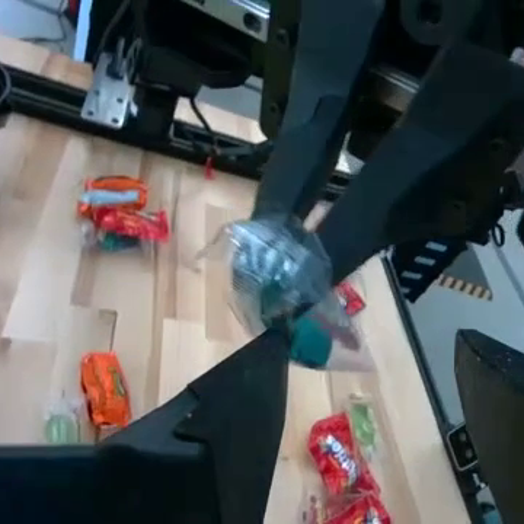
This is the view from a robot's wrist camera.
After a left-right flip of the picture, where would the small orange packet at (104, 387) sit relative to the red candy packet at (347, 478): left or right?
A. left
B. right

B

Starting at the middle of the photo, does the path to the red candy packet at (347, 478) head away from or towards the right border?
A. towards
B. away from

A

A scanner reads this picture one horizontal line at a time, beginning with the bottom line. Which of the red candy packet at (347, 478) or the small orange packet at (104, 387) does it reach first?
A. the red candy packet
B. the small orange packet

A

